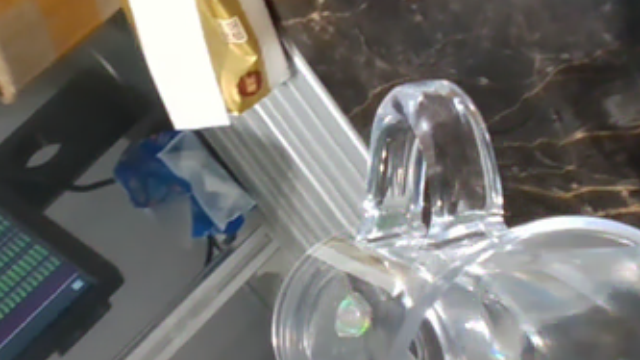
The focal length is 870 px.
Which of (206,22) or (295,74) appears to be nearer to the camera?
(206,22)

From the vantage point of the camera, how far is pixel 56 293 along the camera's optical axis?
1.802 ft

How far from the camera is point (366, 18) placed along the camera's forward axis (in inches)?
18.92

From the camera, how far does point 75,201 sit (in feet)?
2.67

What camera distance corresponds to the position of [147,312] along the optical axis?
79.4 centimetres

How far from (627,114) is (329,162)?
0.855 feet

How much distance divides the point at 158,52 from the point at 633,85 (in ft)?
0.88

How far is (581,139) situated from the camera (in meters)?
0.43

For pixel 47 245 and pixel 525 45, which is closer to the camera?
pixel 525 45

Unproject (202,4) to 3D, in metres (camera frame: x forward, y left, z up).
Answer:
(0.500, 0.068, 0.101)

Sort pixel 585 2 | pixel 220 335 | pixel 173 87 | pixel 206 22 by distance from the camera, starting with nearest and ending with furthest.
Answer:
pixel 585 2
pixel 206 22
pixel 173 87
pixel 220 335

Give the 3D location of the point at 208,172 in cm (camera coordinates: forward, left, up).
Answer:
(74.3, 9.6, 0.7)

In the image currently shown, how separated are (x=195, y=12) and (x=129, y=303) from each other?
1.255ft

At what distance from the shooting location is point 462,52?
0.45 m

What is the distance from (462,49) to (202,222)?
1.224 feet

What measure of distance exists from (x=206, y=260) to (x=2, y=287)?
0.28 m

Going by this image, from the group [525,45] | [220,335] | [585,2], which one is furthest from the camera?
[220,335]

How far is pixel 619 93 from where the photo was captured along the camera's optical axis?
0.40 m

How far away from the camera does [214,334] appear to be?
2.929ft

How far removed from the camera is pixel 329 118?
585 millimetres

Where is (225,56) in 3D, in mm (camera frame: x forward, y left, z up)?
(525, 57, 75)

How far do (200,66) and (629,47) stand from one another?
0.809ft
